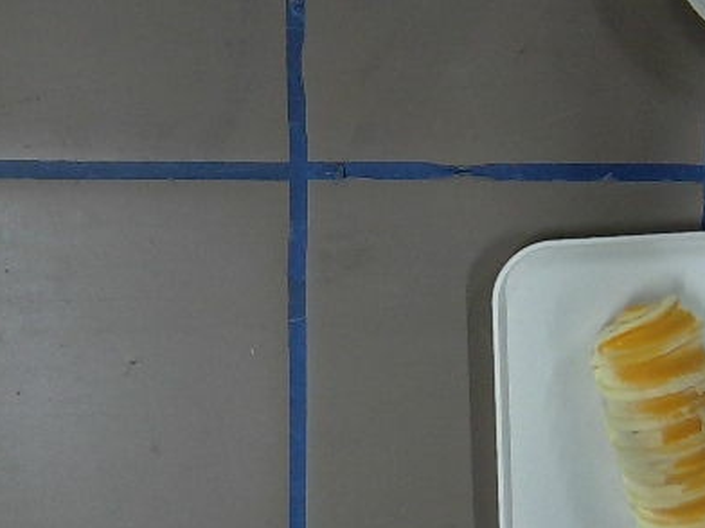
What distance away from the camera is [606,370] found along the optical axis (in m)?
0.46

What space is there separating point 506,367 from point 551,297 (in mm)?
48

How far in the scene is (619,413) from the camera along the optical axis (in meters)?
0.46

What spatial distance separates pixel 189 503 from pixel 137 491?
0.101ft

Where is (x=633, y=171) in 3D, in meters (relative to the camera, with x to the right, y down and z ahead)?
(0.159, -0.052, 0.469)

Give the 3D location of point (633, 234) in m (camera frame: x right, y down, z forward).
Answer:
(0.161, -0.017, 0.475)

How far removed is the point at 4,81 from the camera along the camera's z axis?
447mm

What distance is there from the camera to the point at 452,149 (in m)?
0.46

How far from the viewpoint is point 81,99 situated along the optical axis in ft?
1.48

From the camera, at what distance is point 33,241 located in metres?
0.46

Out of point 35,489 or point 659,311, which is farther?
point 35,489

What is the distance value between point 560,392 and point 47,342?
29.3 cm

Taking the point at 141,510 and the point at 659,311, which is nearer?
the point at 659,311

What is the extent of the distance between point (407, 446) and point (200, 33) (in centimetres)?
25.9

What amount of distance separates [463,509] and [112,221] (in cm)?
26.2

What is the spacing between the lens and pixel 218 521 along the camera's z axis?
1.607 ft

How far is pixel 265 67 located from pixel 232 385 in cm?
17.8

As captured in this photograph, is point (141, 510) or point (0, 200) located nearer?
point (0, 200)

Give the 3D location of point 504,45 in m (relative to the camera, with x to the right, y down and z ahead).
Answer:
(0.083, -0.119, 0.456)

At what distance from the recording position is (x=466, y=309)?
47.7 cm

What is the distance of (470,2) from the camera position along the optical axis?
1.480 feet
